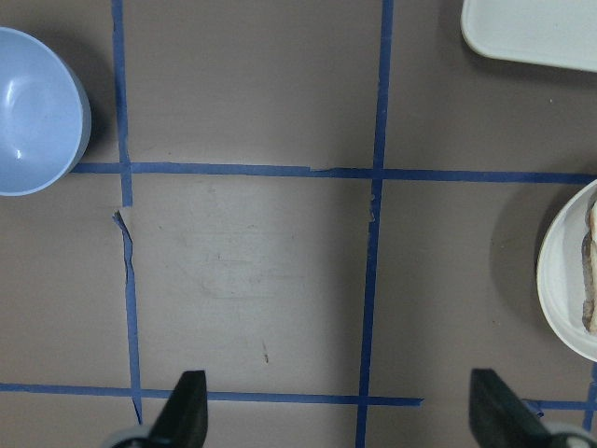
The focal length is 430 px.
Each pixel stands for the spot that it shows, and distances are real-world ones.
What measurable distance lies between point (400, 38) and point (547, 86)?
0.468 ft

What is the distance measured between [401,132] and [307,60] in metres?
0.110

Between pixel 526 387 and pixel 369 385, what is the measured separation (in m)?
0.166

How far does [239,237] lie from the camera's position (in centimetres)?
43.0

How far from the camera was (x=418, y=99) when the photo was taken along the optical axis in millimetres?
402

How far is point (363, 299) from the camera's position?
1.447ft

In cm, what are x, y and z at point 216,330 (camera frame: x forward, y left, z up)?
(45.0, 8.7, -10.9)

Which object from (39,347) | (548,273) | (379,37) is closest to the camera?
(379,37)

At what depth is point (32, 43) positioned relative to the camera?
0.359 metres

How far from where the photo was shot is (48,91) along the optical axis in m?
0.401

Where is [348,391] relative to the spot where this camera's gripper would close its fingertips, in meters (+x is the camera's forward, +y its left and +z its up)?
(0.301, -0.038, -0.119)

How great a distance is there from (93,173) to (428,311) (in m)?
0.360

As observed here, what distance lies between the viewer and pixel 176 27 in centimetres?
39.2

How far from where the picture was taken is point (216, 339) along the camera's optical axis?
45.2 cm

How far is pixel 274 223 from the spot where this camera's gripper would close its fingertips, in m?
0.276

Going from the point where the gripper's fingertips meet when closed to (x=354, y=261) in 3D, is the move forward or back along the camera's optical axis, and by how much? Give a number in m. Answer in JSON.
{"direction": "forward", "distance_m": 0.273}

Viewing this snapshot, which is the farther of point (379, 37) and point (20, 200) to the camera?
point (20, 200)

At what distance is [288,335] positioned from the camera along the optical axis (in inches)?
17.71

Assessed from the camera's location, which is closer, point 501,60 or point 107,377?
point 501,60

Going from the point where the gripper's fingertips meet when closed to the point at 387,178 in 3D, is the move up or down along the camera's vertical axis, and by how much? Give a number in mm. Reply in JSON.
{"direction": "up", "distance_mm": 103}

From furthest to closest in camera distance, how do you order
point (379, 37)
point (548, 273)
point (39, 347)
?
1. point (39, 347)
2. point (548, 273)
3. point (379, 37)

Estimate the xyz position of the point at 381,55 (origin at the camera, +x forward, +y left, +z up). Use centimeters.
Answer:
(39.5, -7.3, 15.5)

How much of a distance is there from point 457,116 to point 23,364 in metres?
0.512

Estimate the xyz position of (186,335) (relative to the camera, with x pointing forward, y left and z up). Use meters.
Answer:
(0.451, 0.120, -0.115)

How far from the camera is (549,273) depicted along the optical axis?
425 millimetres

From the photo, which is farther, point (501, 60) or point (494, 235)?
point (494, 235)

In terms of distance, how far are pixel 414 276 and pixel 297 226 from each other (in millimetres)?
129
